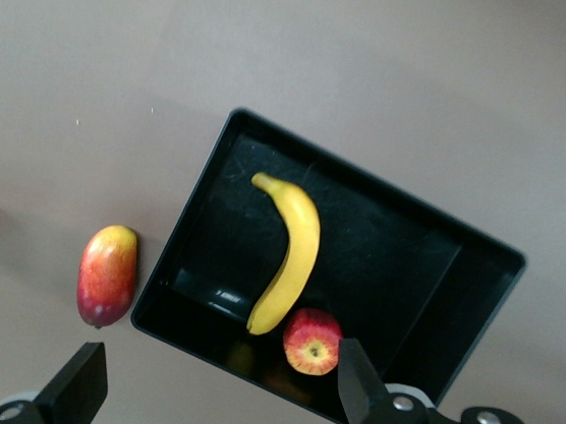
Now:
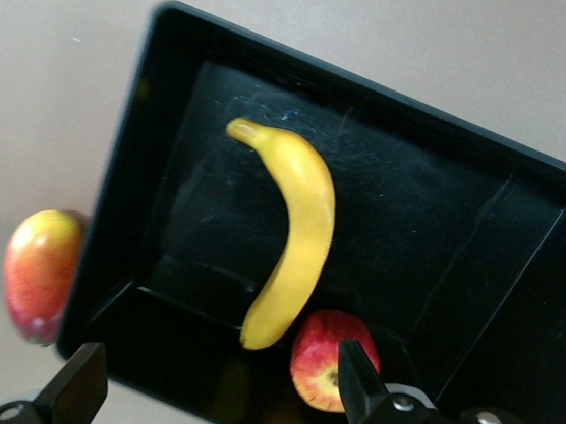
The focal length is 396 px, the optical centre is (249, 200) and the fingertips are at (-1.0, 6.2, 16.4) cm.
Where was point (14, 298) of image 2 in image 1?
[87, 288]
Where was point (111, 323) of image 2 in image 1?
[158, 309]
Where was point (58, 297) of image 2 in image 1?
[120, 288]
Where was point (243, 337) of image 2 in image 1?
[250, 324]
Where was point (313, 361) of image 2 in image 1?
[301, 337]
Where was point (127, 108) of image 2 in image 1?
[207, 163]
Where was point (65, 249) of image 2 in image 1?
[128, 254]
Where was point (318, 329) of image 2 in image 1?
[304, 317]
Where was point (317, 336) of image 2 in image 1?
[304, 321]
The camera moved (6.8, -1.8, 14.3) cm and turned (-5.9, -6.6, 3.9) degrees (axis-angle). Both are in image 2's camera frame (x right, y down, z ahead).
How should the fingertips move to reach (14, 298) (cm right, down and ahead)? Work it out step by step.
Match in image 1: (87, 288)
Lens distortion: small
With the camera's turn undone = (87, 288) rotated by (5.9, 6.6, -3.9) degrees = (145, 252)
Parallax in x = 145 - 14 = 131 px
Pixels from centre = 145 - 249 = -104 px
Depth = (focal length × move right - pixels from centre × move ahead) / parallax = (396 × 6.8 - (-104) × 14.3) / 131 = (2692.8 - (-1487.2)) / 131 = 4180 / 131 = 31.9 cm
Right of the camera ≈ -19.1 cm
Down from the camera ≈ 8.0 cm
Offset = (right, down, depth) - fingertips = (-19.1, 8.0, 31.9) - (-1.0, 6.2, 16.4) = (-18.1, 1.8, 15.5) cm
Is that point where the fingertips would close? no
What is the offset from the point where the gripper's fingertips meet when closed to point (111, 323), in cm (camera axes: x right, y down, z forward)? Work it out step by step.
Match in image 1: (158, 309)
Lens distortion: small
With the camera's turn undone = (158, 309) rotated by (5.9, 6.6, -3.9) degrees = (212, 269)
Parallax in x = 212 - 111 = 101 px
Pixels from centre = 212 - 249 = -37 px
Depth = (focal length × move right - pixels from centre × move ahead) / parallax = (396 × 6.8 - (-37) × 14.3) / 101 = (2692.8 - (-529.1)) / 101 = 3221.9 / 101 = 31.9 cm
Right of the camera = (x - centre x) × depth / focal length = (111 - 249) × 31.9 / 396 = -11.1 cm
Down from the camera = (y - centre y) × depth / focal length = (323 - 200) × 31.9 / 396 = 9.9 cm
Offset = (right, down, depth) - fingertips = (-11.1, 9.9, 31.9) - (-1.0, 6.2, 16.4) = (-10.1, 3.7, 15.5) cm
Is that point where the fingertips would close? no
